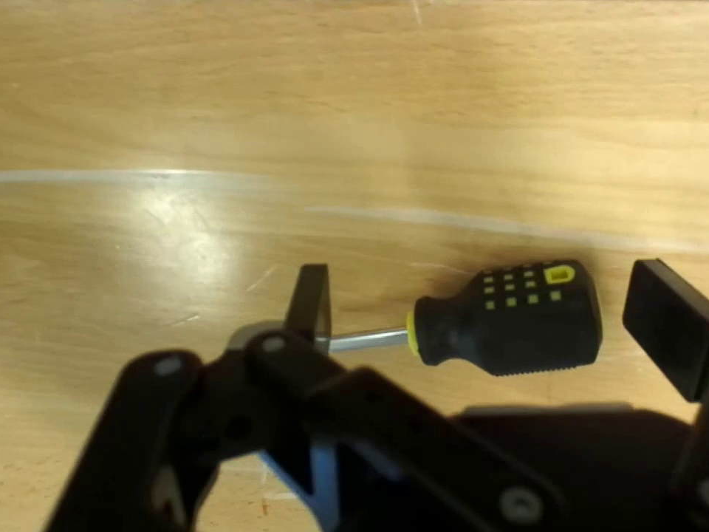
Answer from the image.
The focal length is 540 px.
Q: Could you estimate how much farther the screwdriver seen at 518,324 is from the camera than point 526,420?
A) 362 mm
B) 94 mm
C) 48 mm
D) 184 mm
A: B
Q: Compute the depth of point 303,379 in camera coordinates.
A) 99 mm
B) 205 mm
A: A
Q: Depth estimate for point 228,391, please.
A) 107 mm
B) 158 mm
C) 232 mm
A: A
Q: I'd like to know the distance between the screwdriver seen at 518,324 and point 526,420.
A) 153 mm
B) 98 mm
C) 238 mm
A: B
